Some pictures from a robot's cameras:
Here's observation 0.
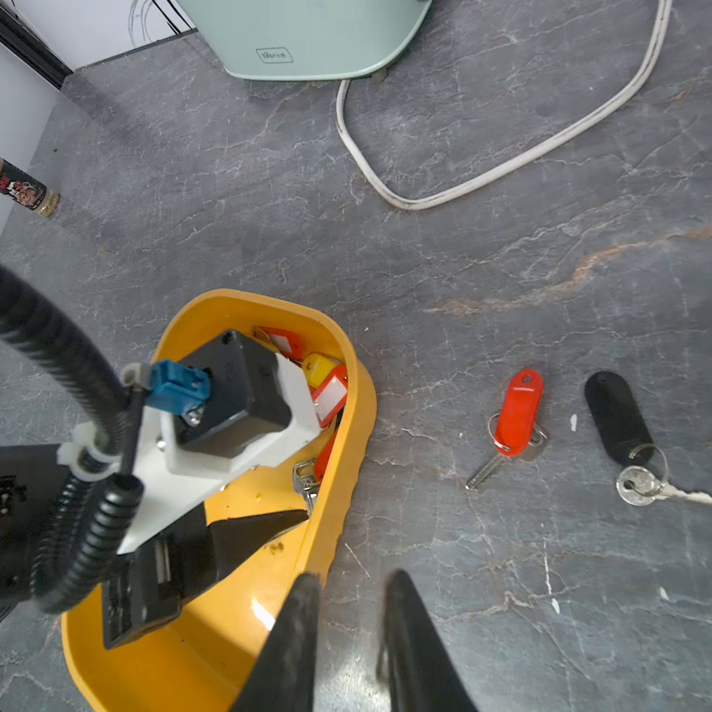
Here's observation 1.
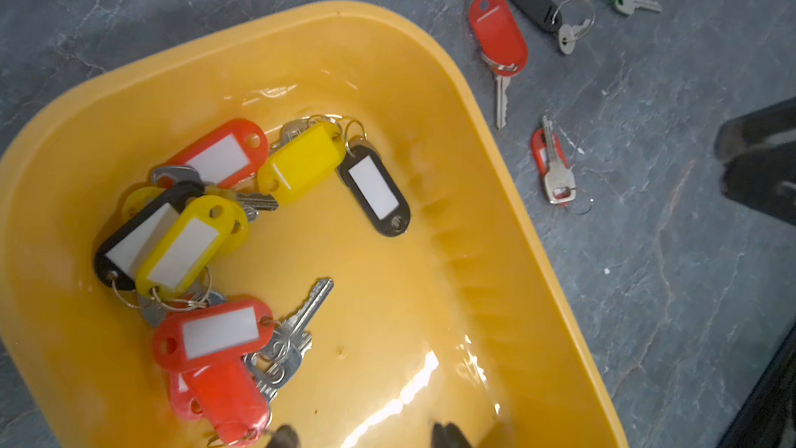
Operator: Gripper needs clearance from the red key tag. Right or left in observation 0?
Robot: left
